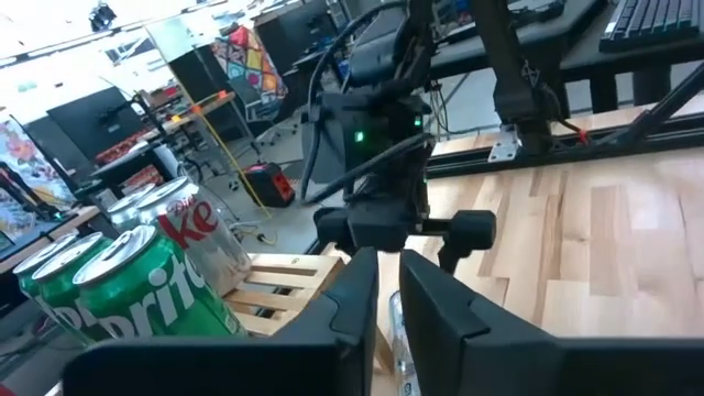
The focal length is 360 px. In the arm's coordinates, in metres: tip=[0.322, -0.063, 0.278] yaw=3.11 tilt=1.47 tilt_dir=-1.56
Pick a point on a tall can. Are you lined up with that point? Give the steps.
Tall can: pixel (174, 208)
Spot straight below the gripper: below the image
Offset right in the image ≈ -0.196 m
Offset up in the image ≈ 0.201 m
Image right, in the arm's axes = (cos(yaw), sin(yaw)) = (cos(3.11), sin(3.11)) = (-1.000, 0.032)
Image up, in the arm's axes = (-sin(yaw), cos(yaw)) = (-0.032, -1.000)
Move = offset right * image right + offset up * image up = -0.196 * (-1.000, 0.032) + 0.201 * (-0.032, -1.000) = (0.190, -0.207) m
Goal = tip + move = (0.322, -0.063) + (0.190, -0.207) = (0.512, -0.270) m
Distance to move = sqrt(0.190^2 + (-0.207)^2) = 0.281 m
Lined up (within 0.02 m)? 0.281 >= 0.02, so no
